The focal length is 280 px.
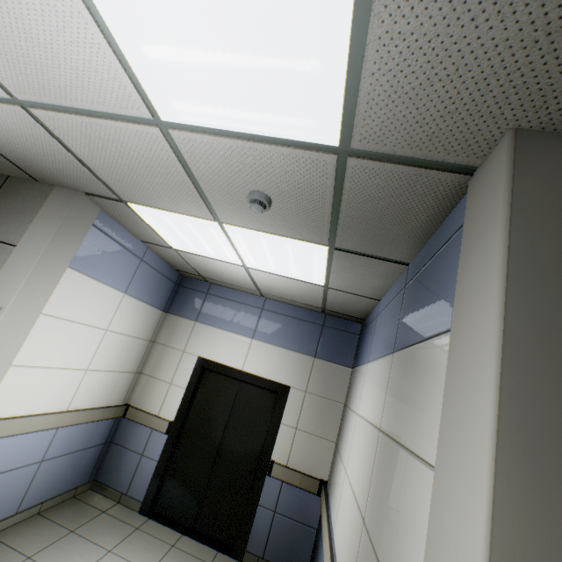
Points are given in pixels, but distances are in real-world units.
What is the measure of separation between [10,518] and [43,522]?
346 mm

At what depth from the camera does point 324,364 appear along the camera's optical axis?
4.15 metres

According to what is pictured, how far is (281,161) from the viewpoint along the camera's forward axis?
4.96 ft

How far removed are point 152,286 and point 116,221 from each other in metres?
1.20

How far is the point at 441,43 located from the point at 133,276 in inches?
152

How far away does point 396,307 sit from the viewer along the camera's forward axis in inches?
86.7

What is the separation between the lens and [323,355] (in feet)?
13.8

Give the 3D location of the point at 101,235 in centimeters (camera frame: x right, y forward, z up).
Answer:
(-199, 312, 50)

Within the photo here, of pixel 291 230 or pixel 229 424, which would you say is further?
pixel 229 424

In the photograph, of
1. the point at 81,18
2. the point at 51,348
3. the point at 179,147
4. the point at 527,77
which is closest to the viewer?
the point at 527,77

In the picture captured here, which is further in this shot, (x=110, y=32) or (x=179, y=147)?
(x=179, y=147)

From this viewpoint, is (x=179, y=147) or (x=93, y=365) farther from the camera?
(x=93, y=365)

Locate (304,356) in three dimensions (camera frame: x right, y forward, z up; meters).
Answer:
(0.35, 4.22, -1.13)

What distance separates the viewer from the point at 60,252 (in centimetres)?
268

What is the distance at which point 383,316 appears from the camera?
2.66m

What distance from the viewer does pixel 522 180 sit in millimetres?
925

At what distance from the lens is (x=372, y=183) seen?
4.79 ft

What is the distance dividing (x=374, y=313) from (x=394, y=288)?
2.86 ft

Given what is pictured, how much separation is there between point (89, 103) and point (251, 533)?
4.68 metres

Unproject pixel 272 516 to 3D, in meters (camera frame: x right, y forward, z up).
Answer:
(-0.11, 3.59, -3.02)

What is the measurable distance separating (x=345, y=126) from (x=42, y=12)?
131 centimetres

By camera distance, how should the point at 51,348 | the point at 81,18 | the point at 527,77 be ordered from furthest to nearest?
the point at 51,348 > the point at 81,18 > the point at 527,77

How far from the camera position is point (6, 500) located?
280 centimetres
